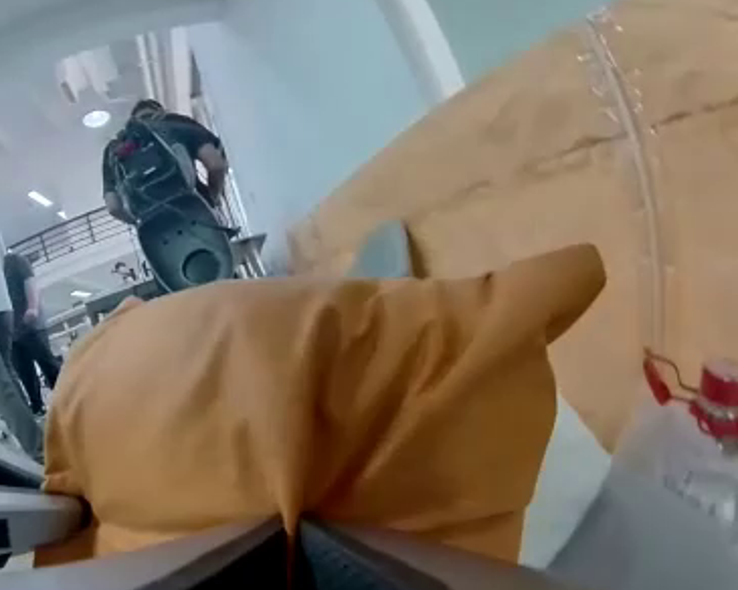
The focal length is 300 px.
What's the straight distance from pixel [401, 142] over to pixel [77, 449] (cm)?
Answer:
approx. 94.9 cm
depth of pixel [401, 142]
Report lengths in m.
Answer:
approx. 0.863 m
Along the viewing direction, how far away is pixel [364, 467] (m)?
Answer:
approx. 0.101 m
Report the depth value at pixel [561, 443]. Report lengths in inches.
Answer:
approx. 9.7 in
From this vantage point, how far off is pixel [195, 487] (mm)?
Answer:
approx. 91 mm
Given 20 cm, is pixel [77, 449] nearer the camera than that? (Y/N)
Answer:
Y
